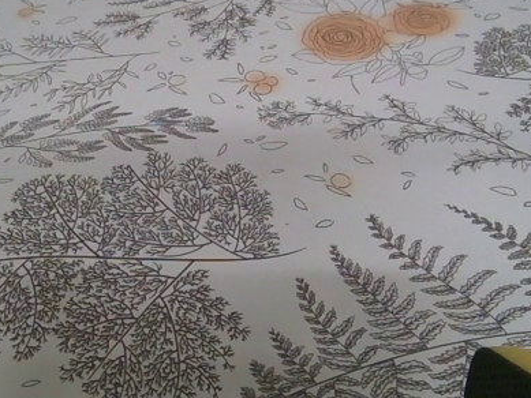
The distance from the fingertips to the sheet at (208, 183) is 4.9 in.
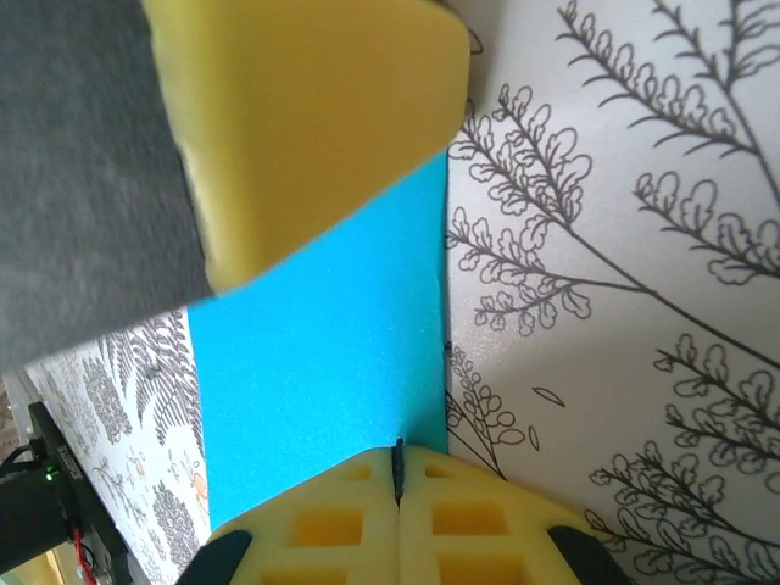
The distance from the fingertips to the blue paper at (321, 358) is 1.1 in.
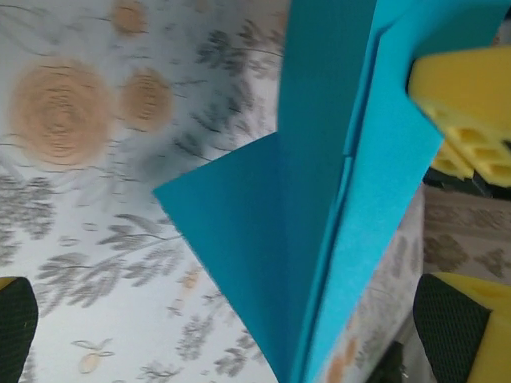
The distance from the fingertips to the teal-blue paper plane is 2.6 in.
